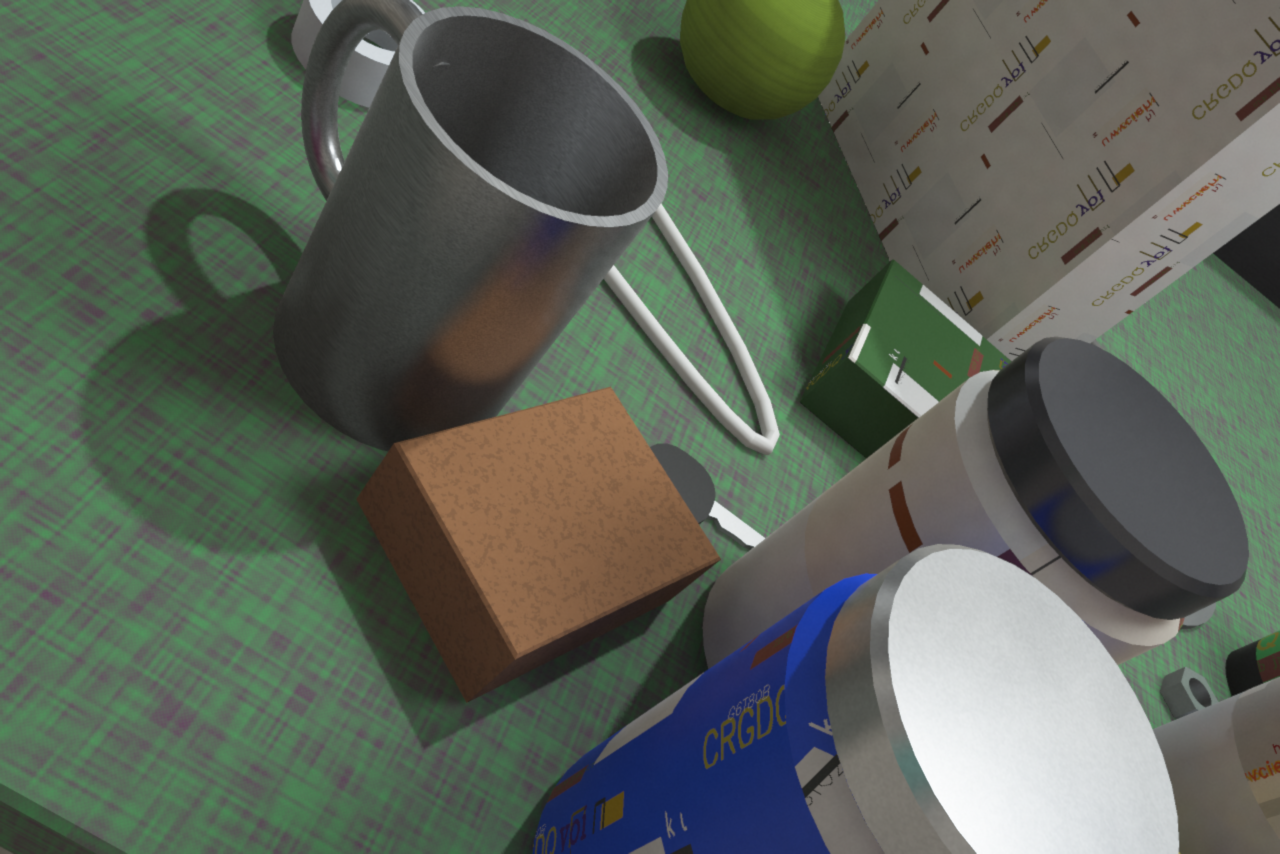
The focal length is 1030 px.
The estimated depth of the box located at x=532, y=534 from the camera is 25 cm.
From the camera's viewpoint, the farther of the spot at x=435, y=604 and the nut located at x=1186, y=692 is the nut located at x=1186, y=692.
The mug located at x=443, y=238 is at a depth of 22 cm.
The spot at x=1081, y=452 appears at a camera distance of 21 cm.
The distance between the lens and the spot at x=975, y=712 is 16 cm.
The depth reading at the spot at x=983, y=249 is 45 cm.
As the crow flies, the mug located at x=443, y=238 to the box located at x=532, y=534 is 8 cm.
